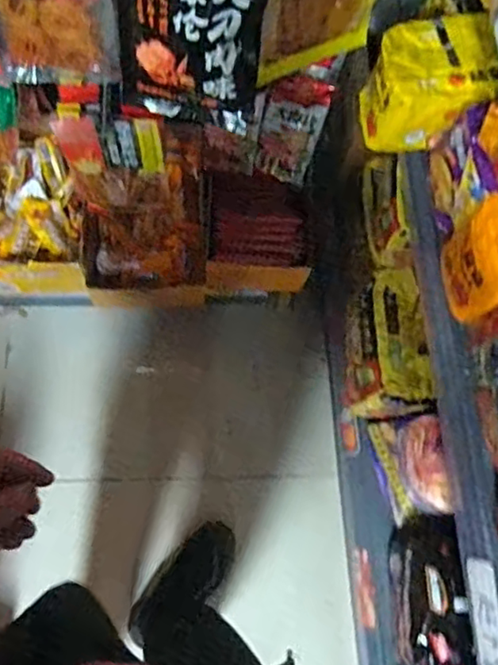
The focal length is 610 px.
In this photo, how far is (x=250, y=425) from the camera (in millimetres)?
1440

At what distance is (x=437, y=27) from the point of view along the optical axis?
2.758ft

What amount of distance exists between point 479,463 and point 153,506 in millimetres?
743

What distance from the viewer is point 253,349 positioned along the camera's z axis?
143.9 centimetres

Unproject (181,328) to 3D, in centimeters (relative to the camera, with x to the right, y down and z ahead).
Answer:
(-15.9, -1.2, 142.8)

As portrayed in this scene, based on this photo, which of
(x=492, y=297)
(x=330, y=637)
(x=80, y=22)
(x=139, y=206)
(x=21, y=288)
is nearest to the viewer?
(x=80, y=22)

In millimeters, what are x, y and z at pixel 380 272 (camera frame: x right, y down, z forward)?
(241, -114, 1171)

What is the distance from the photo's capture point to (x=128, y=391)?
56.16 inches

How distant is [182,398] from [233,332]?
192 mm

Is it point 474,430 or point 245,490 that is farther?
point 245,490

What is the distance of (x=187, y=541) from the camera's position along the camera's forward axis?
1.331m

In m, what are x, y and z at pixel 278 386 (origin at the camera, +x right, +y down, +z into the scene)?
(0.063, 0.119, 1.439)

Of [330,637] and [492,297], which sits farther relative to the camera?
[330,637]

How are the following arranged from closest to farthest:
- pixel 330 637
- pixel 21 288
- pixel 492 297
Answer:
pixel 492 297, pixel 21 288, pixel 330 637

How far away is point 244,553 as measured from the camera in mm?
1394

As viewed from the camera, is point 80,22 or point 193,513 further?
point 193,513

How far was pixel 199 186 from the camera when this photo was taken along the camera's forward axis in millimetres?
1268

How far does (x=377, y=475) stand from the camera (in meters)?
1.193

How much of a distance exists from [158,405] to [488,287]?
0.849m

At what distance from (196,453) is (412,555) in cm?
51.8

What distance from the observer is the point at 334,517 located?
1.376 m

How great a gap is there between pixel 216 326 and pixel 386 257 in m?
0.453

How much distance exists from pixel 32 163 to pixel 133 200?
30.2 cm
